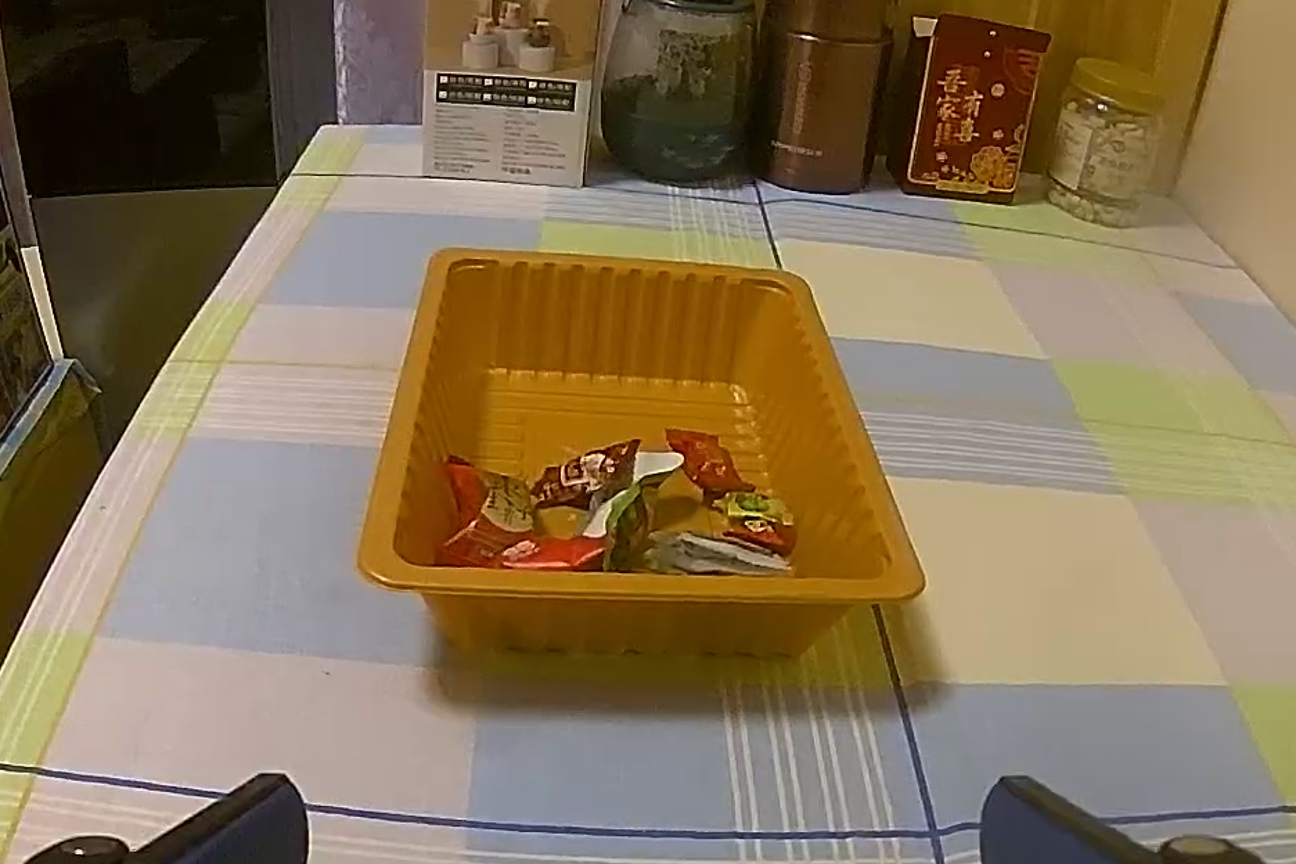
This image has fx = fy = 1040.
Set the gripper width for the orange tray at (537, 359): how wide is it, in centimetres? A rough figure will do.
About 22 cm

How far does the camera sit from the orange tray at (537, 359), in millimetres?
About 591 mm

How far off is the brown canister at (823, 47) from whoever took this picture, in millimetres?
About 770 mm

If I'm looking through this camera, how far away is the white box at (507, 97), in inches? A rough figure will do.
About 30 in

